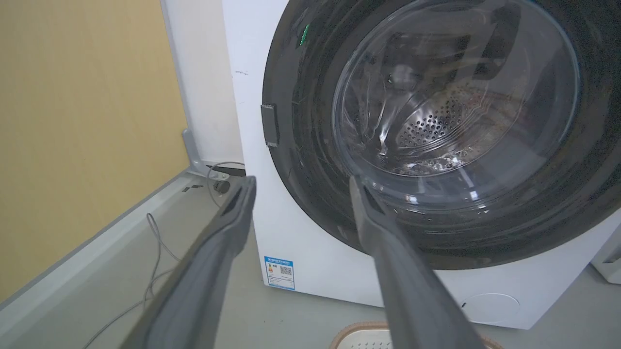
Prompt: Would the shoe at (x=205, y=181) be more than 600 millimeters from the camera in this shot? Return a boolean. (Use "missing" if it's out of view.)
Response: missing

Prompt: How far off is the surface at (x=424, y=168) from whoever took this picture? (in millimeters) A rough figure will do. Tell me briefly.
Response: The surface at (x=424, y=168) sits about 400 millimeters away.

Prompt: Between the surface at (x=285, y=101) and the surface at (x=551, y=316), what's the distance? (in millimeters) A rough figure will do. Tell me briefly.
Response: The distance is about 786 millimeters.

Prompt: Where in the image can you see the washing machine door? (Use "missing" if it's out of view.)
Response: (x=485, y=242)

